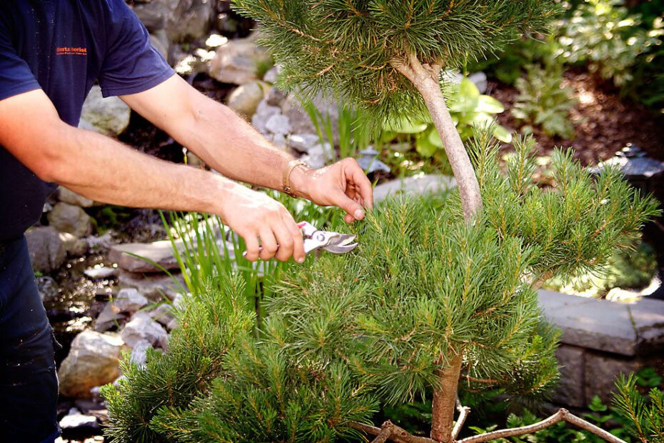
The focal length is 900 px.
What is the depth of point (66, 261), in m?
3.22
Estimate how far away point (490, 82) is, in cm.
362.3
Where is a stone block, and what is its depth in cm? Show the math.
Location: (592, 323)
Edges: (540, 301), (636, 341)
Span in pixels = √((636 − 540)² + (341 − 301)²) = 104 px
Real span ≈ 22.8 cm
Depth = focal length × real span ÷ span in pixels = 900 × 22.8 ÷ 104 = 197.3 cm
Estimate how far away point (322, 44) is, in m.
1.48
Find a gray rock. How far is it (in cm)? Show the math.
Location: (413, 186)
Edges: (373, 192), (454, 181)
Span in pixels = √((454 − 373)² + (192 − 181)²) = 82 px
Real span ≈ 24.7 cm
Depth = focal length × real span ÷ span in pixels = 900 × 24.7 ÷ 82 = 271.1 cm
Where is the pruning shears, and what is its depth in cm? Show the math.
Location: (325, 240)
Edges: (245, 251), (356, 244)
Span in pixels = √((356 − 245)² + (251 − 244)²) = 111 px
Real span ≈ 17.7 cm
Depth = focal length × real span ÷ span in pixels = 900 × 17.7 ÷ 111 = 143.5 cm
